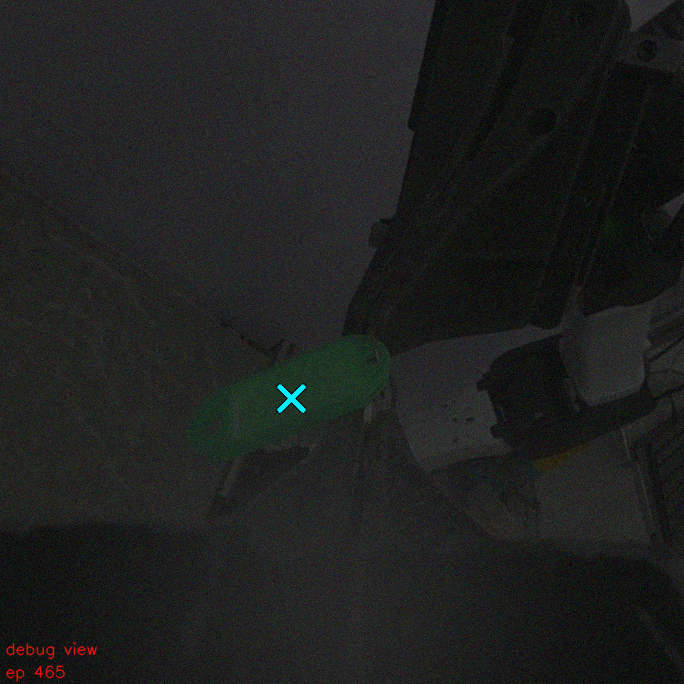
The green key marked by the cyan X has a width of 0.6 inches.
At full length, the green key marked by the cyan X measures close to 1.9 inches.
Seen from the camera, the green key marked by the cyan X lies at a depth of 5.3 inches.
